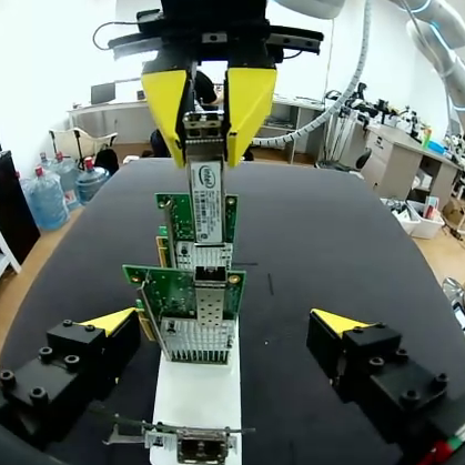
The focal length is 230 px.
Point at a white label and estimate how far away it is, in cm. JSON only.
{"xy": [205, 174], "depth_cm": 11.0}
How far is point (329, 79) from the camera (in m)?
2.230
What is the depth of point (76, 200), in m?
1.658
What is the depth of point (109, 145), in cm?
190.5
